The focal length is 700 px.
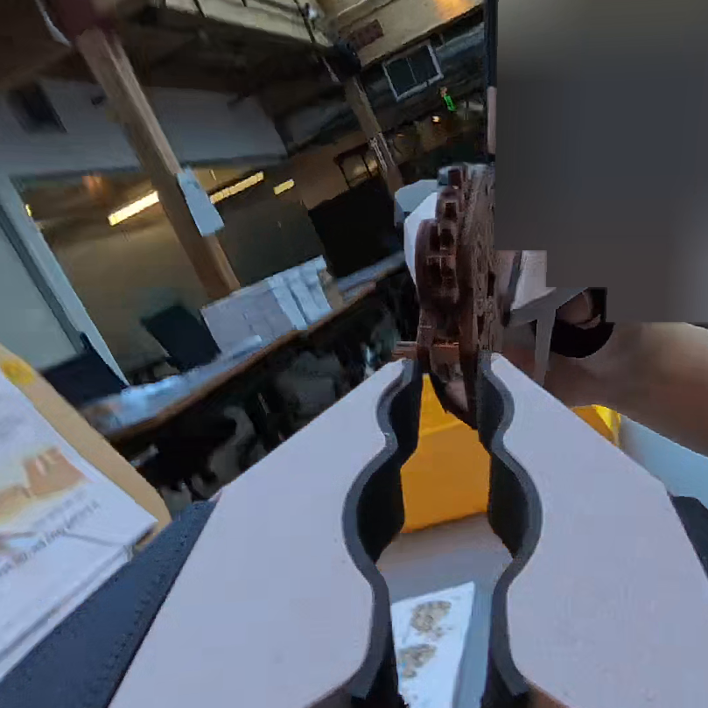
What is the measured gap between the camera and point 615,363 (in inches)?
13.35

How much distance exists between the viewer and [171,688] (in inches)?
2.79

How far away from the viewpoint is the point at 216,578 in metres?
0.084

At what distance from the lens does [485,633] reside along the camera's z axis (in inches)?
18.81

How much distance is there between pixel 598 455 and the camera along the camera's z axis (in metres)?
0.098
